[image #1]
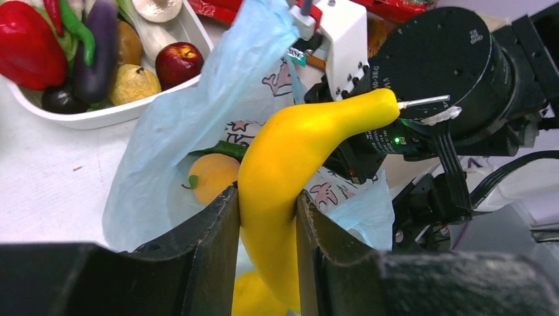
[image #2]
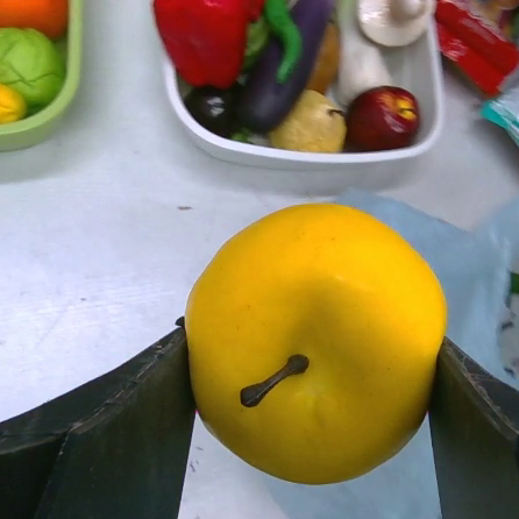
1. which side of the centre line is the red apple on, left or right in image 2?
right
